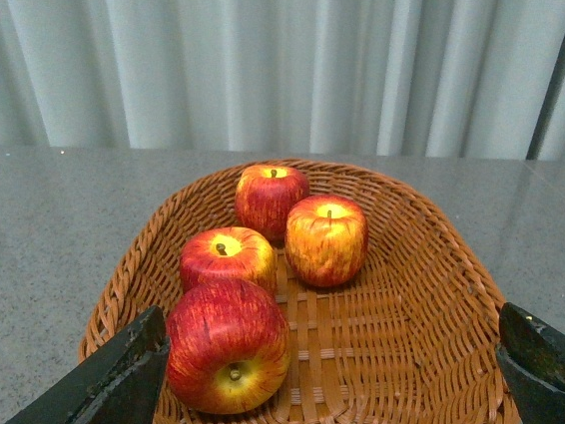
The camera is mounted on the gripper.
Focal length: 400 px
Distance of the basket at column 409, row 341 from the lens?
about 11 in
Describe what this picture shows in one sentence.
A robot gripper's dark fingers reach in at the lower edges of a view of a round woven basket holding four red and yellow apples, set on a grey surface in front of a pale curtain.
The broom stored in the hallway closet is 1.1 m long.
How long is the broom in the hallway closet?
The broom is 1.1 m long.
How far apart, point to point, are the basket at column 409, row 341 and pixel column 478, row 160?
about 18 in
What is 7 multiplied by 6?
It is 42
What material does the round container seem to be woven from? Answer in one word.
Wicker
